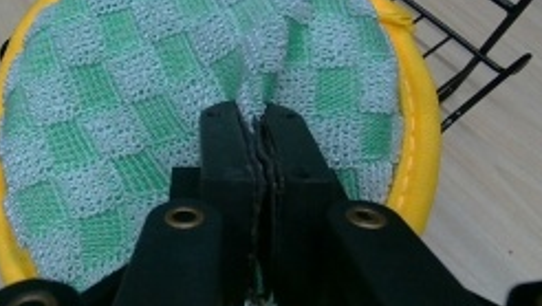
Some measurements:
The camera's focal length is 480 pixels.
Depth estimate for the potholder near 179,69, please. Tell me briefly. The depth of the potholder near 179,69 is 5.3 in.
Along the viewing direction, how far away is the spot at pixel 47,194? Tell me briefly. From the viewpoint of this photo, the spot at pixel 47,194 is 4.9 in away.
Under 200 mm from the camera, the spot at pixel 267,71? yes
